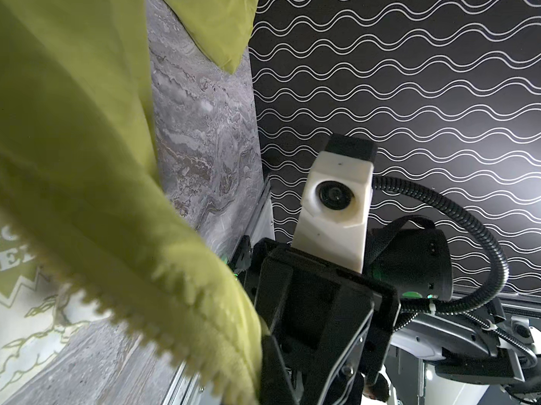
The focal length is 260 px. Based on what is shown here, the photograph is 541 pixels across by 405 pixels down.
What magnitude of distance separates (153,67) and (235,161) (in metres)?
0.233

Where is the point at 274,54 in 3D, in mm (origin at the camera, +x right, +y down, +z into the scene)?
(8, -282, 505)

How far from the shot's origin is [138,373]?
0.825 feet

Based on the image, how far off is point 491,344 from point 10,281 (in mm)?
485

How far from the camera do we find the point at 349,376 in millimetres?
153

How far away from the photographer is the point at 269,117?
1.901 feet

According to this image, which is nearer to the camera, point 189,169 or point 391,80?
point 189,169

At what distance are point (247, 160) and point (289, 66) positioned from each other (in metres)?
0.199

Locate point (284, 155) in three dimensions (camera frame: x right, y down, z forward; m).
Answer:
(0.032, -0.109, 0.620)

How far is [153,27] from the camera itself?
225 mm

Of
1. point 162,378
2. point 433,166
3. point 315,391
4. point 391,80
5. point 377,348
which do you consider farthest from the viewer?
point 433,166

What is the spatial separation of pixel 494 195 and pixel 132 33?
2.119 ft

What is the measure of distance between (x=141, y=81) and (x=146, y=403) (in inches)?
11.50

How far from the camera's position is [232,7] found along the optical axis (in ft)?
1.019

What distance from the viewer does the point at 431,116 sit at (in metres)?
0.481

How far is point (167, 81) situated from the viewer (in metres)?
0.250

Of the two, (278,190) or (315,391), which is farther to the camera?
(278,190)

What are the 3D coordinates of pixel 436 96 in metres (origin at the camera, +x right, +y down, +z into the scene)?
(0.298, -0.181, 0.462)

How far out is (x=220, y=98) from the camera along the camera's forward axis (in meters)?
0.372

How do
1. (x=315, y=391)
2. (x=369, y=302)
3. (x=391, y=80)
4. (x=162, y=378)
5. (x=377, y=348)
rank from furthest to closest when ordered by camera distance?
1. (x=391, y=80)
2. (x=162, y=378)
3. (x=377, y=348)
4. (x=369, y=302)
5. (x=315, y=391)

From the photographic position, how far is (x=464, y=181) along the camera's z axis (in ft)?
1.710

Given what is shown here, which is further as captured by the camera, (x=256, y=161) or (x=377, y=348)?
(x=256, y=161)

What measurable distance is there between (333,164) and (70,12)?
178 mm
